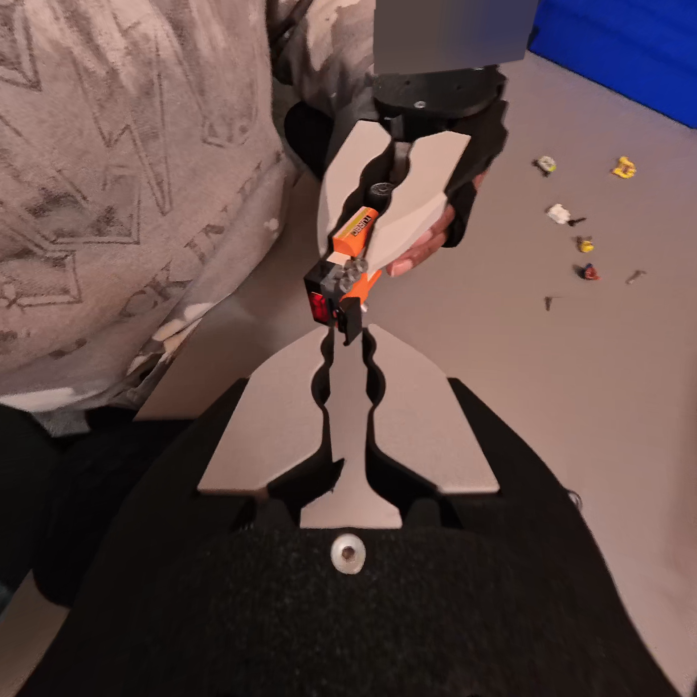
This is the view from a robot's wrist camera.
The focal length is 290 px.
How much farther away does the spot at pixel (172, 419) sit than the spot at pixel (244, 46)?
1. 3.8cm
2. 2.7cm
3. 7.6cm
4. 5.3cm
4. 5.3cm
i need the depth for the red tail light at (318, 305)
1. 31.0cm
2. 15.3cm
2. 15.3cm
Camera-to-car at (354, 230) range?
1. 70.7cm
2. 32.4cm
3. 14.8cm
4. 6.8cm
3. 14.8cm
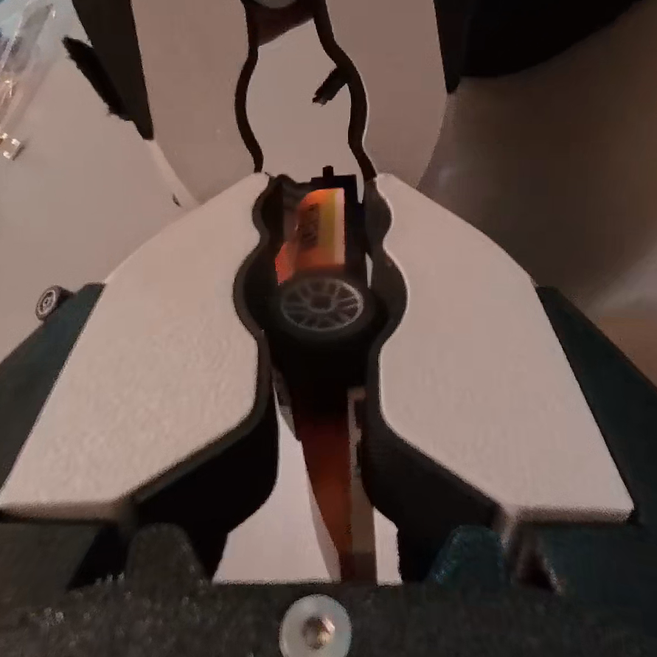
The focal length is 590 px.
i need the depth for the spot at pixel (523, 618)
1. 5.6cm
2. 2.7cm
1. 5.6cm
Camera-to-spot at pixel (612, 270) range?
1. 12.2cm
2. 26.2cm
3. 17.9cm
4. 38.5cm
3. 17.9cm
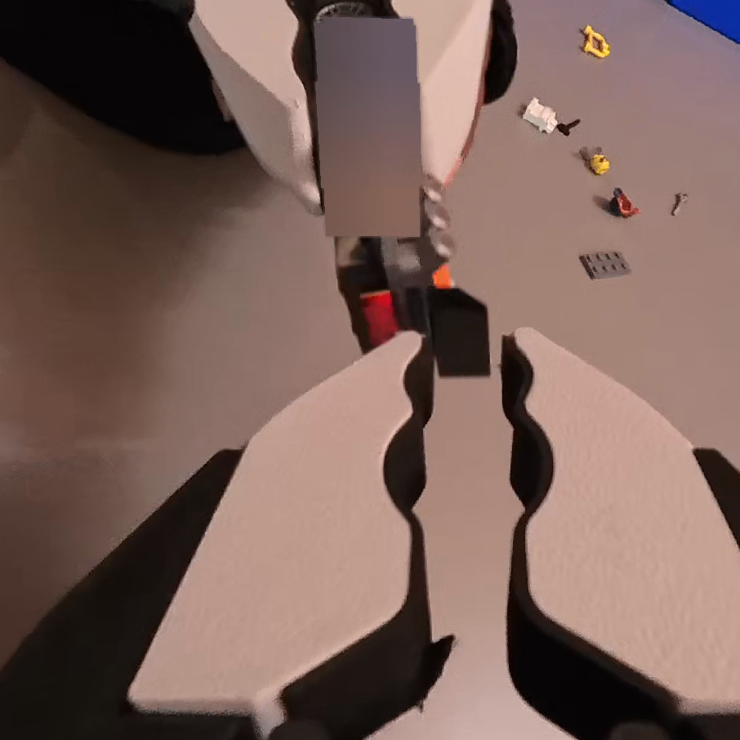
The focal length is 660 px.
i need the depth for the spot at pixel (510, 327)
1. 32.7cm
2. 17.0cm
1. 32.7cm
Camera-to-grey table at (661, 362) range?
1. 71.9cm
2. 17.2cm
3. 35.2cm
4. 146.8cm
3. 35.2cm
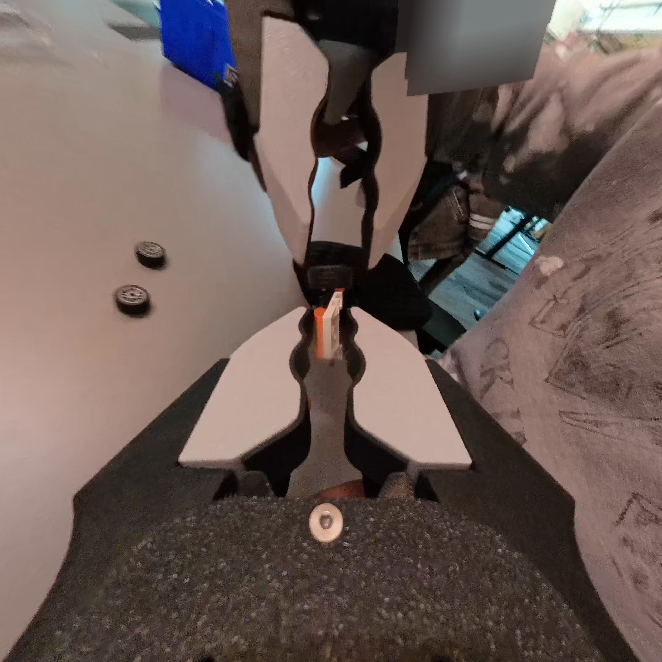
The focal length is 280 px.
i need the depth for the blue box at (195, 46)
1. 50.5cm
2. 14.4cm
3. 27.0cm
1. 50.5cm
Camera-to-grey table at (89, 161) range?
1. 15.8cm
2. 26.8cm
2. 26.8cm
